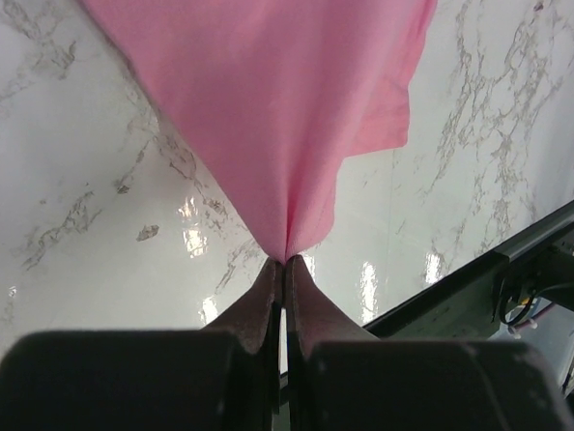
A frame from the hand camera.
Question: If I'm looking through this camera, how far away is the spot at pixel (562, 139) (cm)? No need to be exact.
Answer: 41 cm.

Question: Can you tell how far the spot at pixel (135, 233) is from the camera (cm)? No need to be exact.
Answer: 18 cm.

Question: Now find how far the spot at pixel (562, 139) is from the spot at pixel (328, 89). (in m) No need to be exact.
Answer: 0.37 m.

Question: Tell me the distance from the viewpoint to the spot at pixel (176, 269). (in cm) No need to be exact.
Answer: 19 cm.

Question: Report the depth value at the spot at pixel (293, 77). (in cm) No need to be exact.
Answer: 17 cm.

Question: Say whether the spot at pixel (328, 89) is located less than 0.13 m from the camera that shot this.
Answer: Nope.

